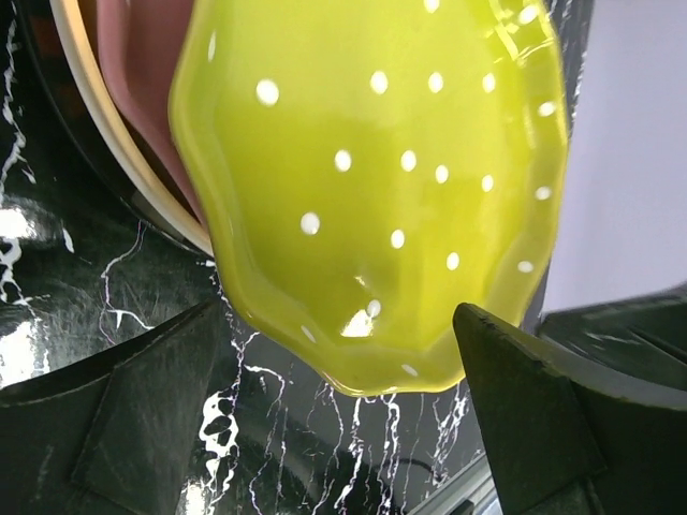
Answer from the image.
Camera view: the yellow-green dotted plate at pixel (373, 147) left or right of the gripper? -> Right.
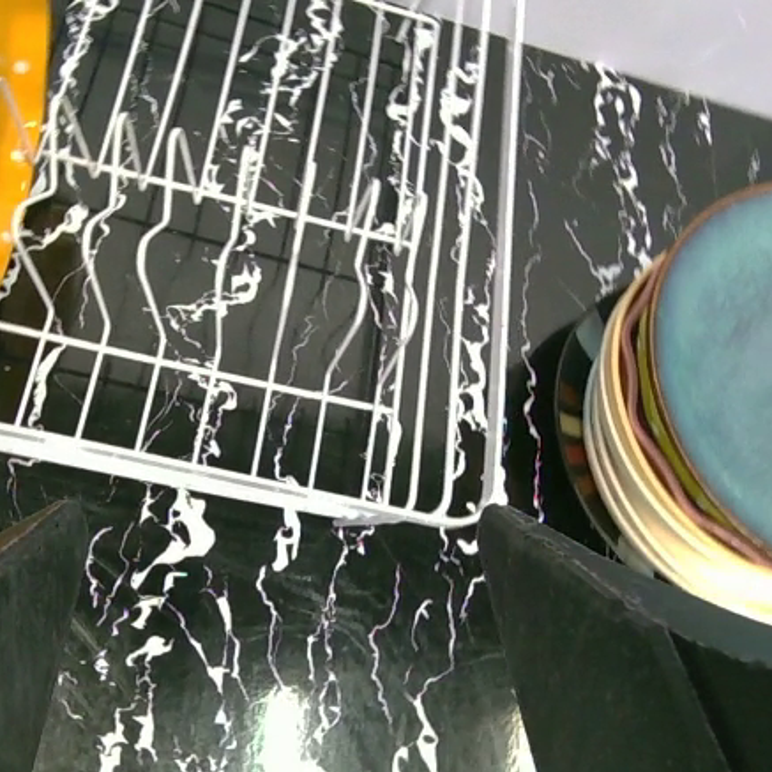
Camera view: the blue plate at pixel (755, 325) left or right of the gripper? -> Right.
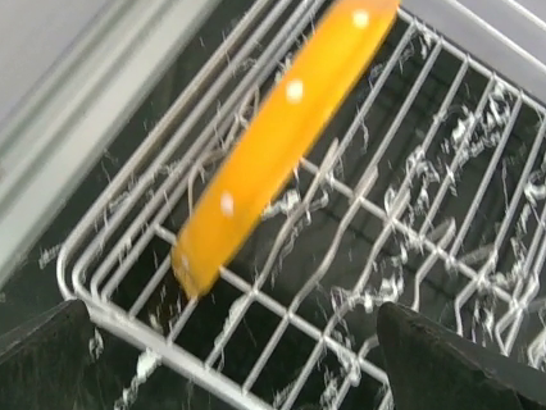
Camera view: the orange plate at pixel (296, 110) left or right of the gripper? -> Right.
